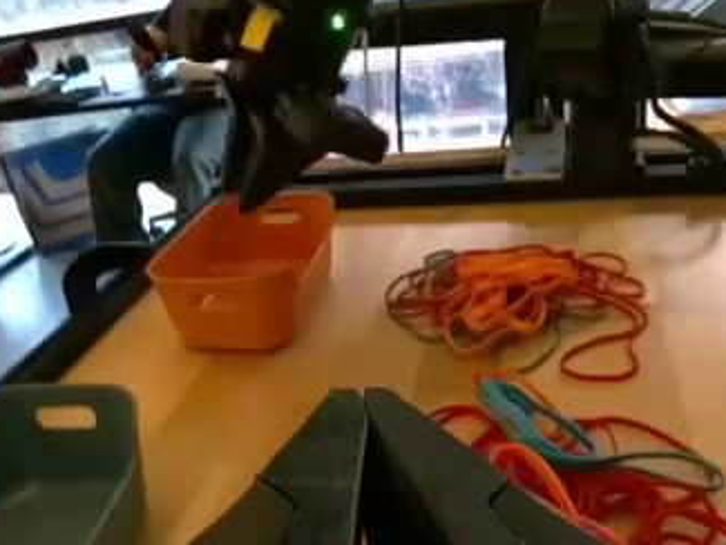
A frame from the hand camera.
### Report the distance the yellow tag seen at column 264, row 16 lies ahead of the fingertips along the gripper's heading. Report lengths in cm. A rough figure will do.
34

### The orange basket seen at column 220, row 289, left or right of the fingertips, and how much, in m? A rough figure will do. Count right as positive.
-0.06

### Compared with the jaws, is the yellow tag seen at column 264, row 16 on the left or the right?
left

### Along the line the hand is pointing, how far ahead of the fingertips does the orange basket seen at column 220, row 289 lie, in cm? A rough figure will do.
34

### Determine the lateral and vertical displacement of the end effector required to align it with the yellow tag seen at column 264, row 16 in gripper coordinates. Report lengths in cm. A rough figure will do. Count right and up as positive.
(-3, 6)

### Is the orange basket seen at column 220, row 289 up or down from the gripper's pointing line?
down

